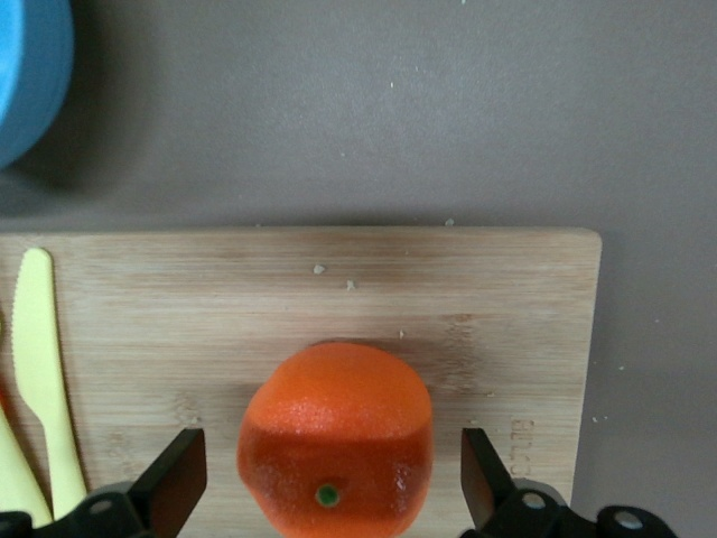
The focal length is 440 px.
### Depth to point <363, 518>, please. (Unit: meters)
0.140 m

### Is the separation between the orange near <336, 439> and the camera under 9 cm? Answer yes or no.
no

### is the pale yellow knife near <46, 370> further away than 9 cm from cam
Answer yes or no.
yes

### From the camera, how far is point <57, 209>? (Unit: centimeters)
19.1 cm

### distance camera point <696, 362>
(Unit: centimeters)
19.8 cm

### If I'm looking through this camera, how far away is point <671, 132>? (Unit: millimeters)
177 mm

